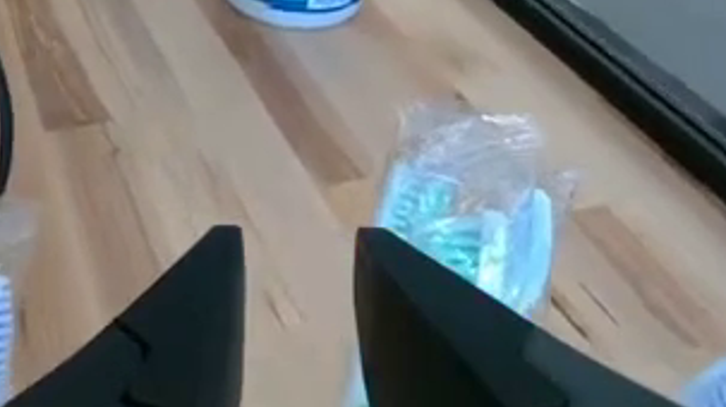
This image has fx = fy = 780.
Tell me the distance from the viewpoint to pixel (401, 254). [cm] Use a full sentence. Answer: Seen from the camera, pixel (401, 254) lies at a depth of 9.7cm.
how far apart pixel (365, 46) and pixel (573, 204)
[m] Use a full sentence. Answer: The vector from pixel (365, 46) to pixel (573, 204) has a length of 0.175m.
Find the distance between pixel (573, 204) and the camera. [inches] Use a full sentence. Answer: In this image, the depth of pixel (573, 204) is roughly 18.5in.
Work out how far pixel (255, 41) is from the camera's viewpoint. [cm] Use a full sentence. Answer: The depth of pixel (255, 41) is 52.3cm.
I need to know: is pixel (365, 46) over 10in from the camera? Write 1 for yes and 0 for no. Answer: 1
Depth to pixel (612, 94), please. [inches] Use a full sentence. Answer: The estimated depth of pixel (612, 94) from the camera is 21.6in.
